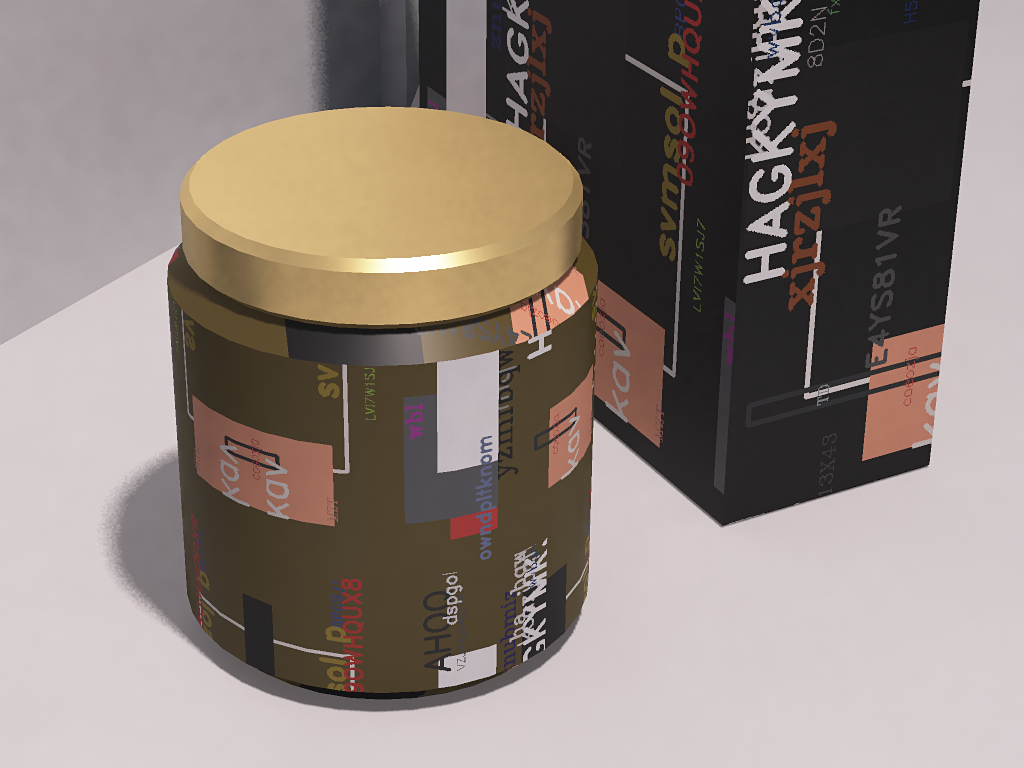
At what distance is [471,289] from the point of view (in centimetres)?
45.5

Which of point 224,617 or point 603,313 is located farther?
point 603,313

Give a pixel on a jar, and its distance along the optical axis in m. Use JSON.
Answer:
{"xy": [384, 398], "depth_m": 0.457}

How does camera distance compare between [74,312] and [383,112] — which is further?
[74,312]

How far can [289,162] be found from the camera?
49.0 cm

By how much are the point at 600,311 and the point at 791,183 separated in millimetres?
80

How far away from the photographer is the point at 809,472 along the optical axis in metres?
0.567

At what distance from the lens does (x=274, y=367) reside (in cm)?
45.9

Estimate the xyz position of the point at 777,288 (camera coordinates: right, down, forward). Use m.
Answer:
(0.060, -0.022, 0.536)

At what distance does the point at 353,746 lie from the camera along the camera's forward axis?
484 mm

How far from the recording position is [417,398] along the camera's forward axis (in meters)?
0.458

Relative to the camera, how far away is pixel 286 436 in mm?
465

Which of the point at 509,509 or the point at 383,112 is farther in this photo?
the point at 383,112

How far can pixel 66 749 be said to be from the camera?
1.581ft

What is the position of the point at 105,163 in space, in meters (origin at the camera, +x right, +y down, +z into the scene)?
(-0.113, -0.061, 0.658)

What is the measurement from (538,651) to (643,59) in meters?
0.140

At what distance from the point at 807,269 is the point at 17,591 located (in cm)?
19.3

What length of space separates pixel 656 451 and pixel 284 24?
0.211 meters
